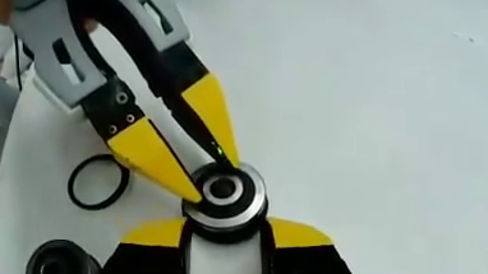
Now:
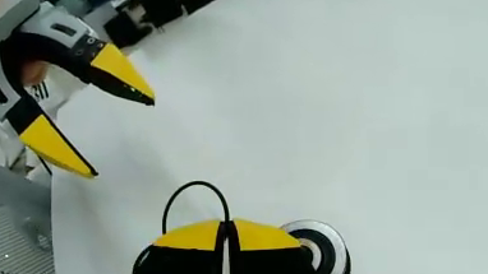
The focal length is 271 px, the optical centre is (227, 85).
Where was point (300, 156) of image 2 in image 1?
[253, 121]
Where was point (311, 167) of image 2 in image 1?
[259, 133]
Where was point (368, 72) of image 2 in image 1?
[338, 77]
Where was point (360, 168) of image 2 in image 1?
[301, 147]
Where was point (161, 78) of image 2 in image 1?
hidden
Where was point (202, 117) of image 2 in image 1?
hidden
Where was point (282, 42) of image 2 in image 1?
[273, 30]
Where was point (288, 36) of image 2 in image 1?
[280, 27]
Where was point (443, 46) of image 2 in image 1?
[415, 81]
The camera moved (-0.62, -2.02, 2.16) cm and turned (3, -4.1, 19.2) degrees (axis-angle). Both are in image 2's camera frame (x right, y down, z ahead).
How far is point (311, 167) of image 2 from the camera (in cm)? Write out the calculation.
Match in image 1: (259, 133)
Lens distortion: too large to triangulate
Depth by eye ≈ 15.7 cm
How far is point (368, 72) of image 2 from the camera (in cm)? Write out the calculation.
Match in image 1: (338, 77)
Lens distortion: too large to triangulate
Depth by eye ≈ 20.2 cm
